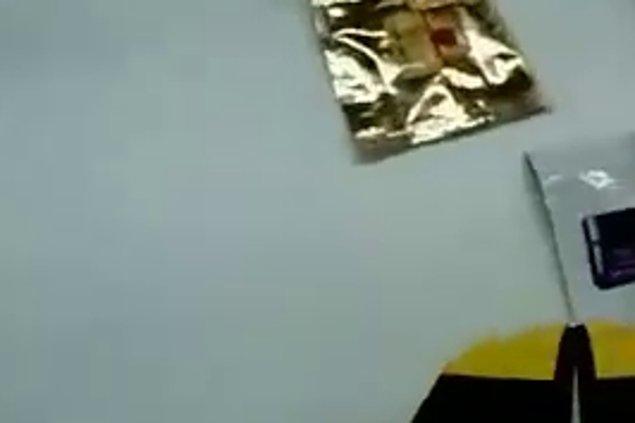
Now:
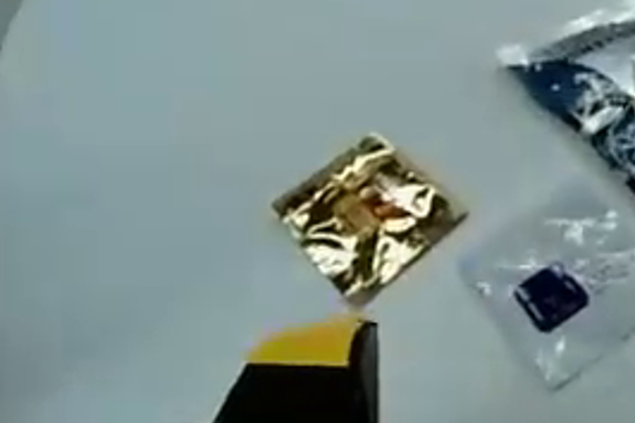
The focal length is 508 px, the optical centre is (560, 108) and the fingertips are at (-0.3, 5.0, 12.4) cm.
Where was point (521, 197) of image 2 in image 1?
[616, 119]
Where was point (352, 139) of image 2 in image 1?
out of view
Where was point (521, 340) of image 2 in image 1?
[573, 286]
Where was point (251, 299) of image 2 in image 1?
[239, 87]
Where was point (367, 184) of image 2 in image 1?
[441, 12]
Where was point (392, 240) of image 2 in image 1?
[449, 94]
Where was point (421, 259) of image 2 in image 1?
[478, 133]
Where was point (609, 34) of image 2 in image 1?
out of view
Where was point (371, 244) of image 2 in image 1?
[416, 87]
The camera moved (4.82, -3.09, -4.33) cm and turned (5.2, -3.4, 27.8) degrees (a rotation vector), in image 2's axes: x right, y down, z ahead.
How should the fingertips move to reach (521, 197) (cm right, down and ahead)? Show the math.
In image 1: (616, 119)
Lens distortion: small
Without the rotation = (616, 119) rotated by (-5.2, 3.4, -27.8) degrees = (656, 129)
Shift in x = 656 - 521 = 135 px
Pixels from centre = 656 - 560 = 96 px
Depth = (focal length * move right - pixels from centre * move ahead) / shift = (508 * 4.82 - 96 * (-4.33)) / 135 = (2448.56 - (-415.68)) / 135 = 2864.24 / 135 = 21.2 cm
Right of the camera = (x - centre x) * depth / focal length = (521 - 560) * 21.2 / 508 = -1.6 cm
Down from the camera = (y - centre y) * depth / focal length = (197 - 108) * 21.2 / 508 = 3.7 cm
Offset = (right, down, depth) - fingertips = (-1.6, 3.7, 21.2) - (-0.3, 5.0, 12.4) = (-1.3, -1.3, 8.8) cm
Would closing now pinch that exact spot? no
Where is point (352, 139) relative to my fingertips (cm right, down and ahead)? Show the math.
In image 1: out of view, so can't triangulate
Estimated depth ≈ 22.6 cm
Right of the camera ≈ -9.9 cm
Down from the camera ≈ 1.5 cm
Offset = (right, down, depth) - fingertips = (-9.9, 1.5, 22.6) - (-0.3, 5.0, 12.4) = (-9.6, -3.5, 10.2) cm
Would closing now pinch that exact spot? no
